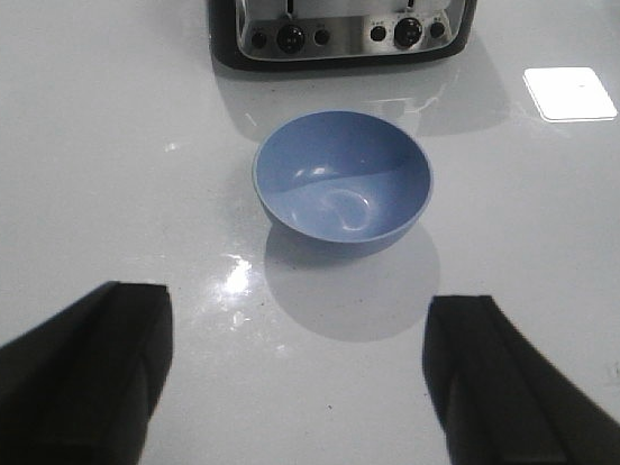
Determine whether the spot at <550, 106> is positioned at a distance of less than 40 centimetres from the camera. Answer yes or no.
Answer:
no
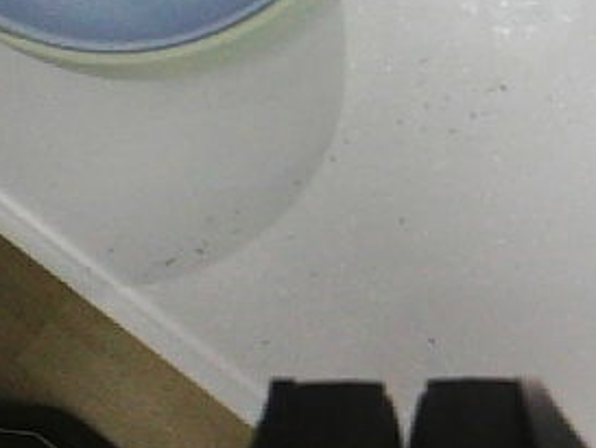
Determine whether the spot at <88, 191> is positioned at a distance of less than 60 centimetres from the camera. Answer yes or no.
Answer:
yes
